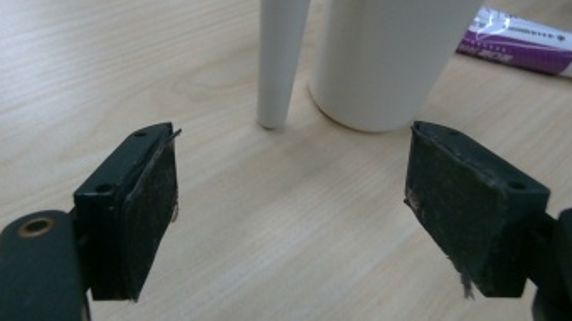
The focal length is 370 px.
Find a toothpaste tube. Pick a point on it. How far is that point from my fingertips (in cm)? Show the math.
Where the fingertips would meet: at (295, 143), depth: about 11.4 cm
Toothpaste tube: at (508, 39), depth: about 26.7 cm
Forward = object depth - fingertip depth = 26.7 - 11.4 = 15.3 cm
Right of the fingertips: about 17.1 cm
Down from the fingertips: about -6.7 cm
Distance = sqrt(forward^2 + right^2 + down^2) = sqrt(15.3^2 + 17.1^2 + (-6.7)^2) = 23.9 cm
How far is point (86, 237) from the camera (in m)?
0.067
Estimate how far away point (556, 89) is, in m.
0.266
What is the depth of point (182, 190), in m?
0.180
